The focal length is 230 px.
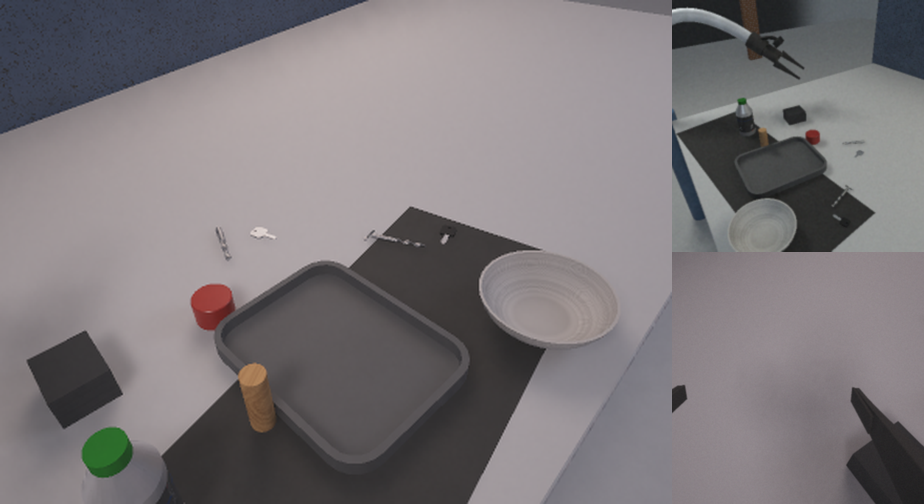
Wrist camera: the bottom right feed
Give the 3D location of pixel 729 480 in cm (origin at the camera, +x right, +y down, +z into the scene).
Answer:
(-7.4, 11.0, 24.1)

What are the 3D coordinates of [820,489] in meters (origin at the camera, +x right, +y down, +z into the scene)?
(0.023, 0.115, 0.236)

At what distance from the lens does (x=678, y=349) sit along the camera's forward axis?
0.352 metres

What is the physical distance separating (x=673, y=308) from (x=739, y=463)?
322 mm

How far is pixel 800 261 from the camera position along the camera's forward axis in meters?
0.502

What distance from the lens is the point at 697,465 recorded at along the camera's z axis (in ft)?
0.817

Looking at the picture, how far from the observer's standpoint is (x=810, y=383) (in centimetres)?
31.3

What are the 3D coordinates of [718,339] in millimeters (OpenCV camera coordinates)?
(-130, -63, 364)

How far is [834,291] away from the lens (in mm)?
436

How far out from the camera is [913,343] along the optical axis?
1.162ft

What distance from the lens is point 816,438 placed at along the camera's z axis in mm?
267

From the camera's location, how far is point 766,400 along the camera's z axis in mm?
297

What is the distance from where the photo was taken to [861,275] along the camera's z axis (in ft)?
1.528
